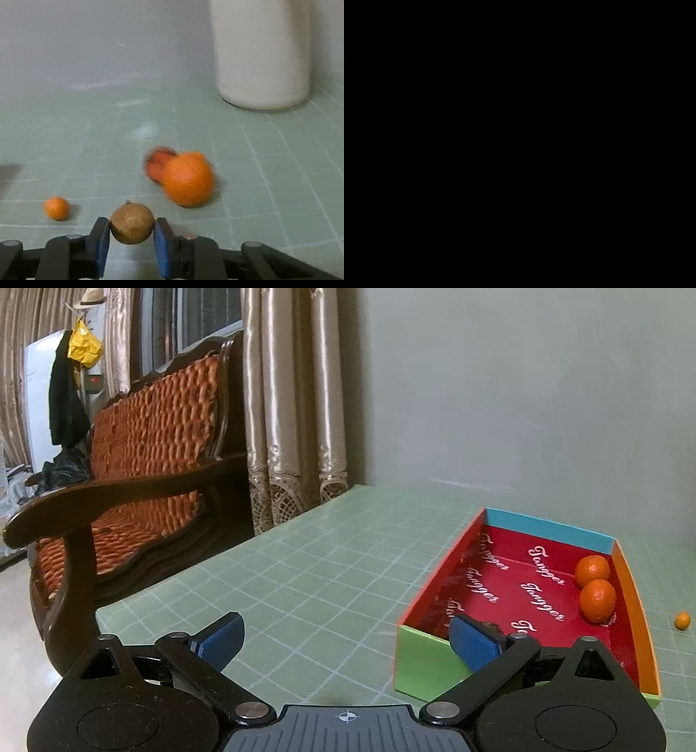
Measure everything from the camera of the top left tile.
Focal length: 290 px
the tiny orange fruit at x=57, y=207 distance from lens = 20.6cm
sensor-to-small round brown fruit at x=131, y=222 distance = 12.1cm
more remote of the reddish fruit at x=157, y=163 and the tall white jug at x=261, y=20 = the tall white jug
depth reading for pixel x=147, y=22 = 42.0cm
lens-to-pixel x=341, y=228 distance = 17.4cm
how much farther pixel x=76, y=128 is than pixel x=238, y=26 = 5.7cm
